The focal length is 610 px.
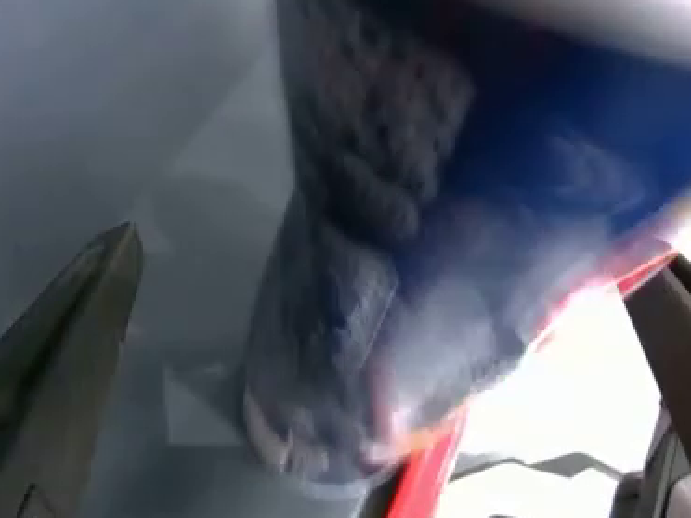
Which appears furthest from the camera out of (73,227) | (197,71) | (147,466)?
(197,71)

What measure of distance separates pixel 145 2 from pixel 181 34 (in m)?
0.029

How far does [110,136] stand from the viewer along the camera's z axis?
0.873 ft

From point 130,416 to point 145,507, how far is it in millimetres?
31

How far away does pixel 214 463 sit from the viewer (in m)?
0.207

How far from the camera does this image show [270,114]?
0.927 feet

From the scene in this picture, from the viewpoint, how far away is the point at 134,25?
0.986ft

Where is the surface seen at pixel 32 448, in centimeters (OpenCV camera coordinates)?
(-4.2, 2.5, 8.0)

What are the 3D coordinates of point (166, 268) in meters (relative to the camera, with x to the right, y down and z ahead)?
(-0.070, 0.004, 0.239)

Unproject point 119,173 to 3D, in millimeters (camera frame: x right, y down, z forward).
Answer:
(-95, -36, 257)

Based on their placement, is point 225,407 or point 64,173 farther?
point 64,173

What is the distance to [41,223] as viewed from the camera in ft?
0.794

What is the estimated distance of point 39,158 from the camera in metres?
0.256

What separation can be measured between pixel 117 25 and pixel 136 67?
0.101ft

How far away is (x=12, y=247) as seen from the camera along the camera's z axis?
236 mm

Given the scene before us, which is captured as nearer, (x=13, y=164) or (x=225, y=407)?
(x=225, y=407)

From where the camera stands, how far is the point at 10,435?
0.076 m

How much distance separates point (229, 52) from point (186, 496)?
204 mm

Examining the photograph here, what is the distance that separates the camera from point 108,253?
111 mm

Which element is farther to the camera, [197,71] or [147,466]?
[197,71]

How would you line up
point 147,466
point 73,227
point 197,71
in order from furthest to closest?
1. point 197,71
2. point 73,227
3. point 147,466
